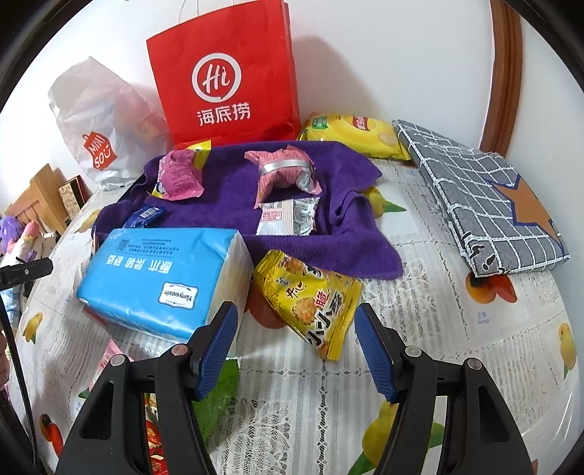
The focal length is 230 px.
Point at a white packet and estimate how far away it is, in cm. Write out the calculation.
Pixel: (288, 216)
Edge pixels: (261, 216), (314, 216)
Apparent size = 314 − 261 = 53 px
Actual size ≈ 5.1 cm
Depth = focal length × actual size / apparent size = 230 × 5.1 / 53 = 22.1 cm
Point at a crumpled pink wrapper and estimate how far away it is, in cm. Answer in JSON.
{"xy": [285, 171], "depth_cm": 23.6}
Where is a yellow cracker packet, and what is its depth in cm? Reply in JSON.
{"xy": [310, 303], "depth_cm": 14.1}
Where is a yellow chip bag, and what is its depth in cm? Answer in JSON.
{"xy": [350, 135], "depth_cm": 32.3}
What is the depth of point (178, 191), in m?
0.264
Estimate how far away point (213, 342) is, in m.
0.079
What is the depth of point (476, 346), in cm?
13.1
